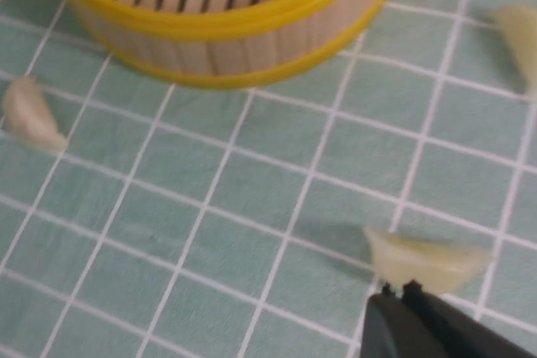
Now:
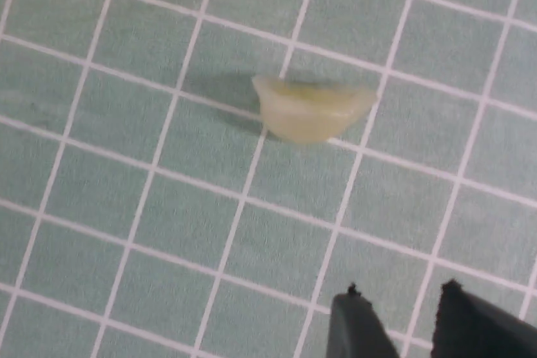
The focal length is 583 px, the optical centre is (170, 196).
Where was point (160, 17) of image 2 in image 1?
[276, 170]
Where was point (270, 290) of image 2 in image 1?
out of view
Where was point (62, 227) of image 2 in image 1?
[165, 354]
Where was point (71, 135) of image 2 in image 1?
[185, 265]
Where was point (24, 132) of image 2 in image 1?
[142, 260]
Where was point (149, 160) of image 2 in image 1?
[257, 296]
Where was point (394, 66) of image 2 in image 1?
[508, 231]
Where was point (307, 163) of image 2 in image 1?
hidden
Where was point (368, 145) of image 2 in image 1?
[487, 305]
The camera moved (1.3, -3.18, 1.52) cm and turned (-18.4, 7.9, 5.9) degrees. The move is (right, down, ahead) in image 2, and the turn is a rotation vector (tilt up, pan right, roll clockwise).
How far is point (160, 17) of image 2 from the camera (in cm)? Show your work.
Match in image 1: (276, 170)
Lens distortion: small
With the camera's turn undone = (276, 170) rotated by (18.4, -7.9, -5.9) degrees = (185, -33)
Parallax in y = -33 - 17 = -50 px
Pixels from centre = -33 - 196 = -229 px
Depth = (focal length * move down - pixels from centre * move ahead) / parallax = (583 * (-3.18) - (-229) * 1.52) / (-50) = (-1853.94 - (-348.08)) / (-50) = -1505.86 / (-50) = 30.1 cm
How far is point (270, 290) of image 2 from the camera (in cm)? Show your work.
Match in image 1: out of view, so can't triangulate
Depth by eye: about 29.3 cm
